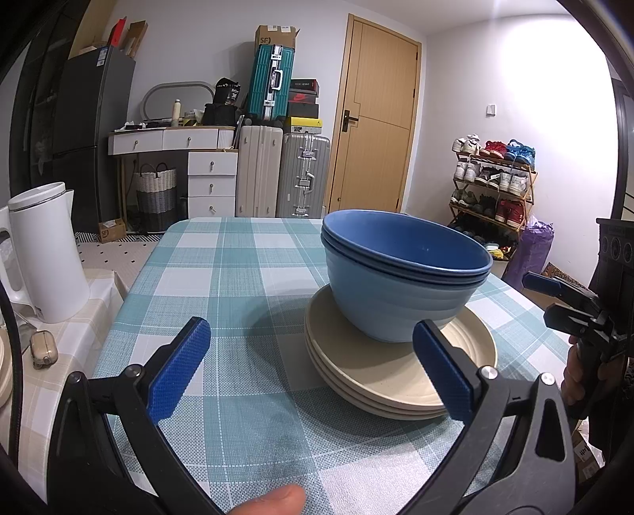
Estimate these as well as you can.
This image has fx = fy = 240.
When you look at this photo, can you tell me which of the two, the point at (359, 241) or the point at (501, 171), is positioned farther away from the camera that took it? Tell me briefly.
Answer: The farther one is the point at (501, 171).
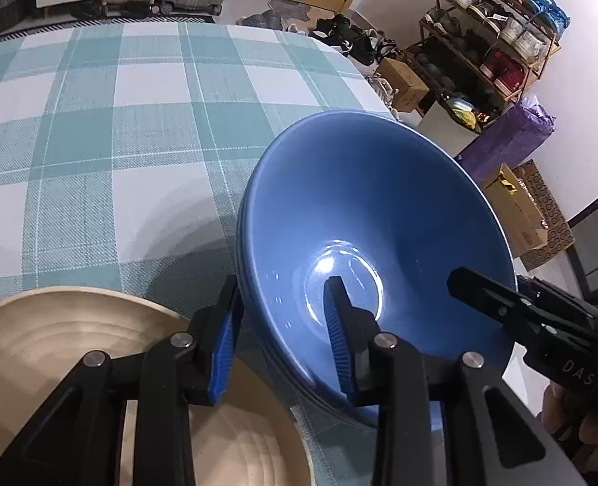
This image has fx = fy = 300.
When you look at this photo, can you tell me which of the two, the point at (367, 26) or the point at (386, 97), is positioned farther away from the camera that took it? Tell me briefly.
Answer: The farther one is the point at (367, 26).
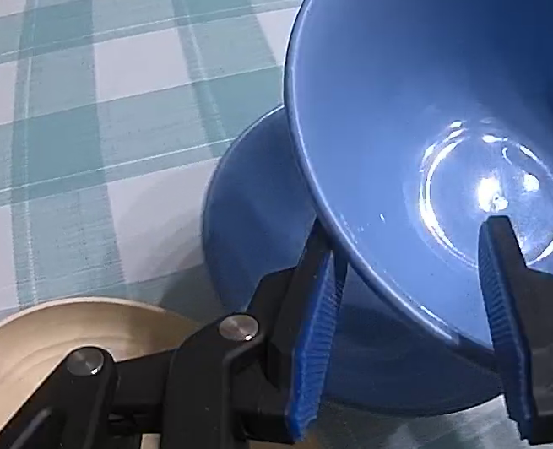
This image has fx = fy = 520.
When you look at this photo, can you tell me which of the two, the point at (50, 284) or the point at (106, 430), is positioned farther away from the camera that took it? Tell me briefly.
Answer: The farther one is the point at (50, 284).
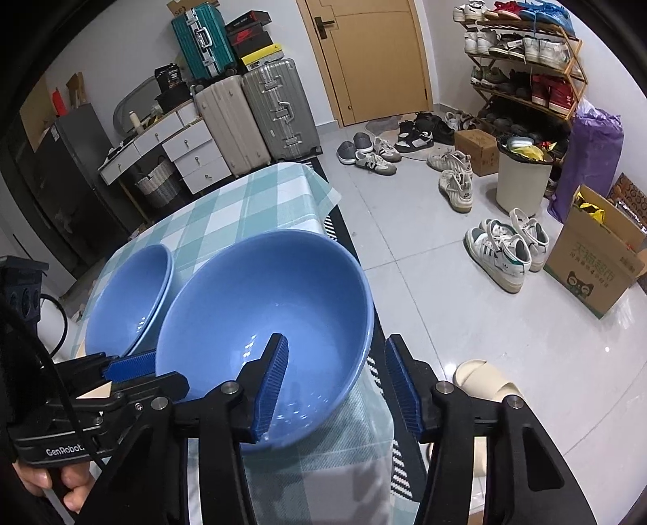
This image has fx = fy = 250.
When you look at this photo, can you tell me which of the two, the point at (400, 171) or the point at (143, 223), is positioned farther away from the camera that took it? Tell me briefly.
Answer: The farther one is the point at (143, 223).
